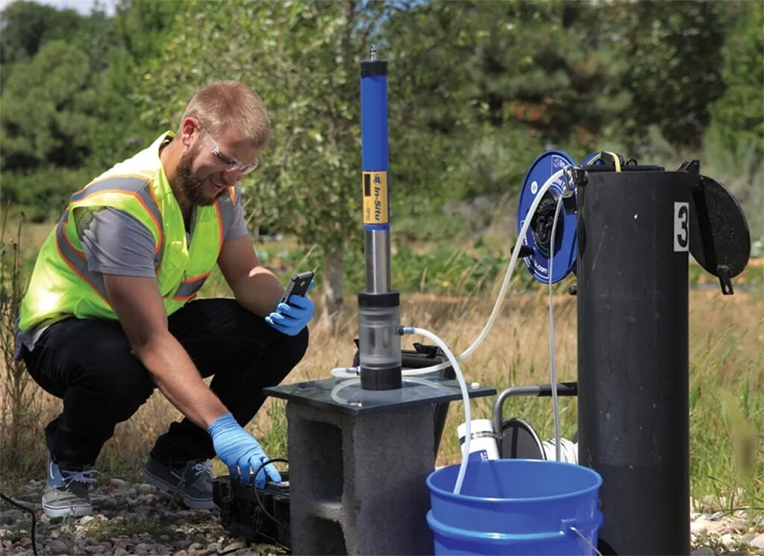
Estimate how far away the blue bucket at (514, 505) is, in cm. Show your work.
Edges: (427, 513), (602, 513)
Real span ≈ 37.8 cm
Span in pixels = 602 − 427 = 175 px
Focal length ≈ 1030 px
Depth = focal length × real span ÷ span in pixels = 1030 × 37.8 ÷ 175 = 222.5 cm
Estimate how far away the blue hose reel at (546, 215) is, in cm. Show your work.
Edges: (547, 151), (547, 283)
Real span ≈ 37.1 cm
Span in pixels = 283 − 151 = 132 px
Depth = focal length × real span ÷ span in pixels = 1030 × 37.1 ÷ 132 = 289.5 cm
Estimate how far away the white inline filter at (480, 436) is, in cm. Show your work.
Edges: (457, 439), (496, 439)
Real span ≈ 11.0 cm
Span in pixels = 496 − 457 = 39 px
Depth = focal length × real span ÷ span in pixels = 1030 × 11.0 ÷ 39 = 290.5 cm
